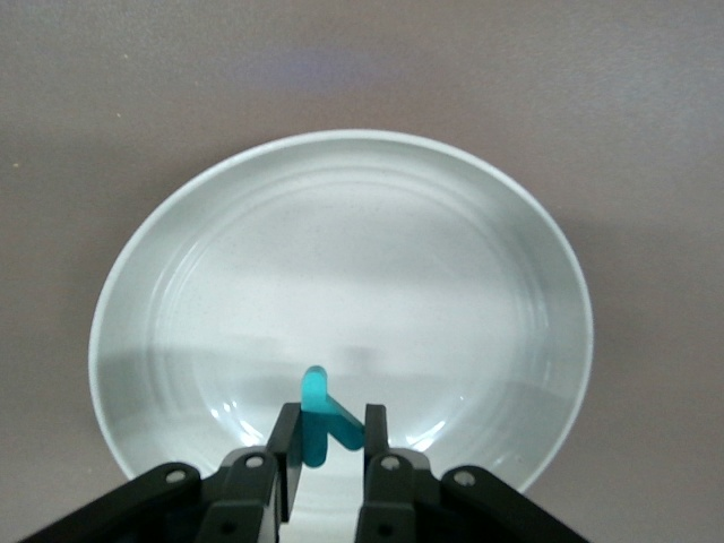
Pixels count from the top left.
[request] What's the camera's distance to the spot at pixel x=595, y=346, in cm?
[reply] 20.9 centimeters
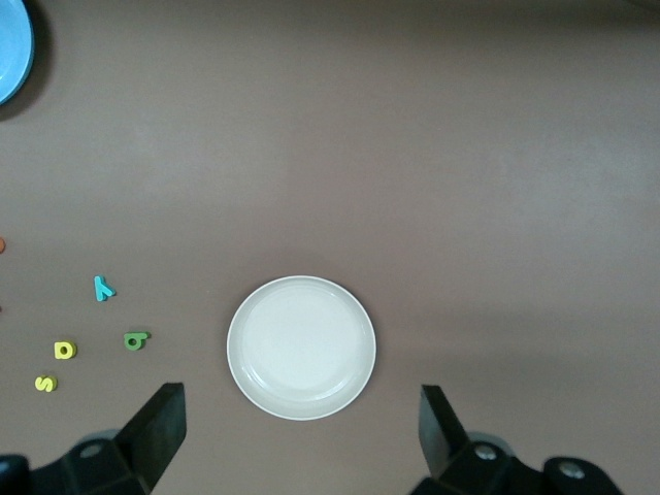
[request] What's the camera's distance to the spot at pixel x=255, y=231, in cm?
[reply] 54.3 centimeters
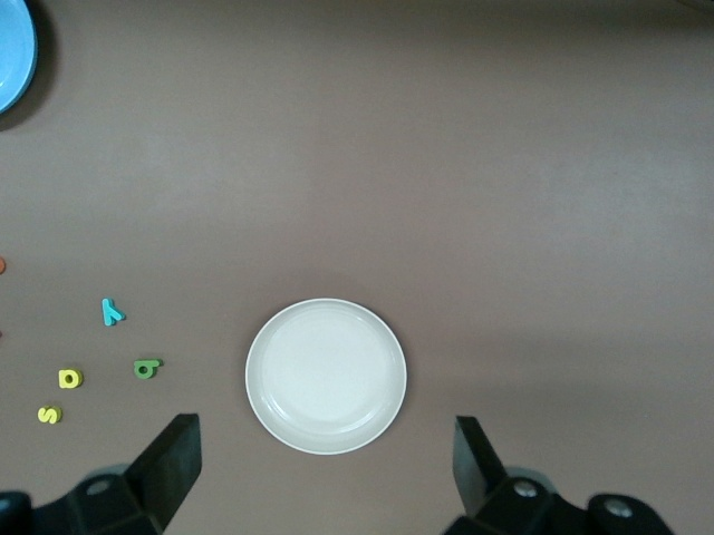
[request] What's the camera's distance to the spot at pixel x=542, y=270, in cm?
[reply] 54.2 centimeters
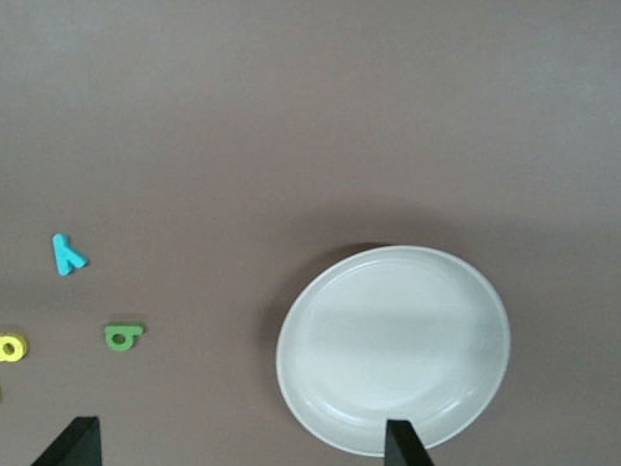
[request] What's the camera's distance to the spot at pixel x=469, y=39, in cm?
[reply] 38.1 centimeters
